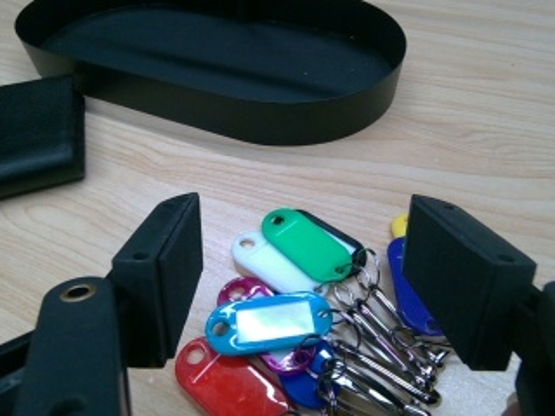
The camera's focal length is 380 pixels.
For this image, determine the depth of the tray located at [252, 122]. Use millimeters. approximately 213 mm
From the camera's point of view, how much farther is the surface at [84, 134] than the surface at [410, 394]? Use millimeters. approximately 102 mm
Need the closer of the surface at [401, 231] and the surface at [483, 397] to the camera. the surface at [483, 397]
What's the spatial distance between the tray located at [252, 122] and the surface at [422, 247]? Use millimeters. approximately 143 mm
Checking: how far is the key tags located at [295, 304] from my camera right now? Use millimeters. approximately 144 mm
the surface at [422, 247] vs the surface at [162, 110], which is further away the surface at [162, 110]
